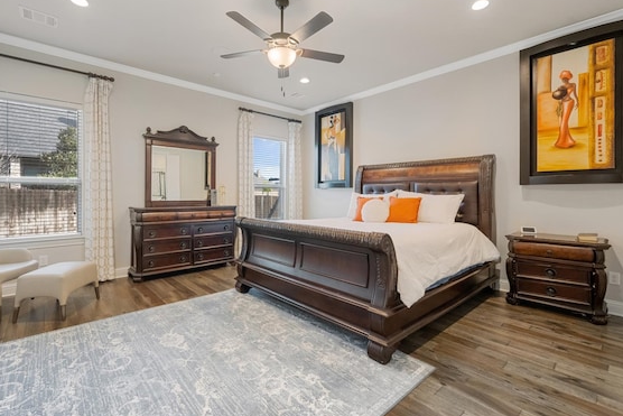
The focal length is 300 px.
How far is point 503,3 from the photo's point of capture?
2924mm

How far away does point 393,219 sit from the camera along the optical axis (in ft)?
12.8

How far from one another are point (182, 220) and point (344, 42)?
325 centimetres

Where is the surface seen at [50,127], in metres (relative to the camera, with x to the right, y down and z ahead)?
(-3.40, -1.05, 3.71)

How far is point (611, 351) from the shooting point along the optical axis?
8.19 feet

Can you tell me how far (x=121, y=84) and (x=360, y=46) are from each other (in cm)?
337

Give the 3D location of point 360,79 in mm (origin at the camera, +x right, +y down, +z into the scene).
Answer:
(748, -2029, 4743)

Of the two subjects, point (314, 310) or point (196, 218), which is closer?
point (314, 310)

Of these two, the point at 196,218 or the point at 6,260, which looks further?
the point at 196,218

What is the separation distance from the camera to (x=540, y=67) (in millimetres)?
3577

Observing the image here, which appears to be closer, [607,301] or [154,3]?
[154,3]

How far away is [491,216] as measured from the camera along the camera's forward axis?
393cm

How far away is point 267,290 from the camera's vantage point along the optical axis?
3.32 meters

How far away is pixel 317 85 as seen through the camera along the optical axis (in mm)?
5039

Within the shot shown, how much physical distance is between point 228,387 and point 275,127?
5.07 m

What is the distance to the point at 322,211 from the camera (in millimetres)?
6288

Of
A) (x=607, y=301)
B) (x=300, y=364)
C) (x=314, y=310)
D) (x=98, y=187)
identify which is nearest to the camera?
(x=300, y=364)

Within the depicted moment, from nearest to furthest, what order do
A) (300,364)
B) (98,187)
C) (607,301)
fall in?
(300,364) < (607,301) < (98,187)

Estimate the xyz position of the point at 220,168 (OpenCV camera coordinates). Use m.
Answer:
(-1.66, -0.71, 5.33)

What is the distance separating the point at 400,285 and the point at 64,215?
4.30 metres

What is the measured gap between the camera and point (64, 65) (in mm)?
3695

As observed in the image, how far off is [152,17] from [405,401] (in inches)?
158

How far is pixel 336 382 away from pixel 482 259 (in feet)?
7.76
